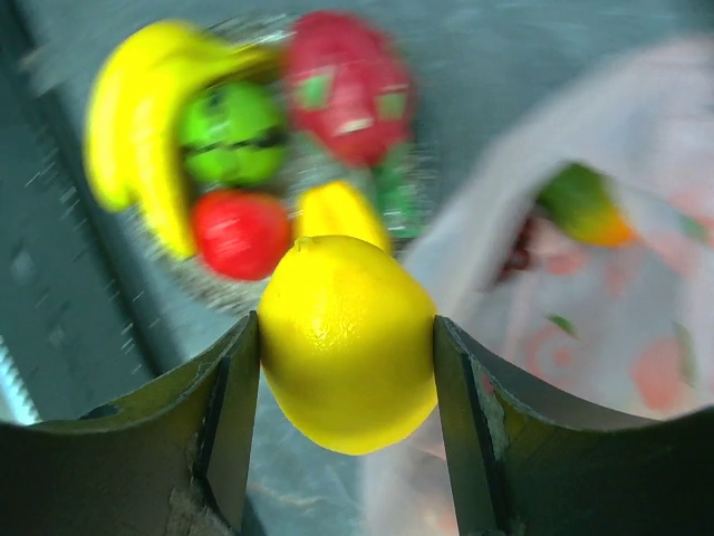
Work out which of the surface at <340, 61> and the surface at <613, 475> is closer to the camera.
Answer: surface at <613, 475>
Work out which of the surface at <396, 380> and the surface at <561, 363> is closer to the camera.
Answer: surface at <396, 380>
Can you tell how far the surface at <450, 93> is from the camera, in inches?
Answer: 16.0
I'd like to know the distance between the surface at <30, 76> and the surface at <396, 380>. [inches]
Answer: 17.7
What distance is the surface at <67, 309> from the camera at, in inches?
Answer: 15.8
